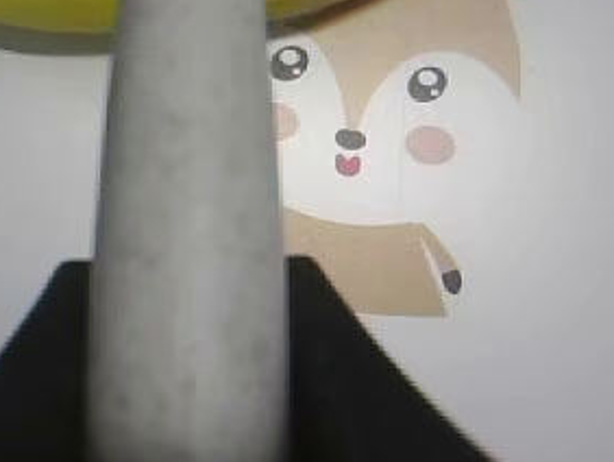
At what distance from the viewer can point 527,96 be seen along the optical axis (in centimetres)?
29.9

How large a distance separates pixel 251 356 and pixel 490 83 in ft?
0.711

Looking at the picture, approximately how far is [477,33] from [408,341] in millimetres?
87

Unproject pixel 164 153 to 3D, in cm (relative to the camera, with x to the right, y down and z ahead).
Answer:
(-1.3, -0.7, 10.0)

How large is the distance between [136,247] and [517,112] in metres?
0.217

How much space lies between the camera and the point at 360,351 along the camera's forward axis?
0.100m

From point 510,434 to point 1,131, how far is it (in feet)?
0.512

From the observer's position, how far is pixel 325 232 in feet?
0.949

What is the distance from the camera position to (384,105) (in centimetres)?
29.4

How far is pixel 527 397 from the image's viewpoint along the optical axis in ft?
0.951

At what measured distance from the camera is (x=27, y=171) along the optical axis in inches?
11.17

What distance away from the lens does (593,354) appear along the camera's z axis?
11.53 inches

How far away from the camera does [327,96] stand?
0.961 ft

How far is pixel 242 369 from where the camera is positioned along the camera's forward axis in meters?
0.094

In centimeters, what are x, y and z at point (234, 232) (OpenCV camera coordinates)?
(-0.7, 0.0, 9.8)

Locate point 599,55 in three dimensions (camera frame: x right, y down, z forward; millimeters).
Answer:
(80, -49, 302)
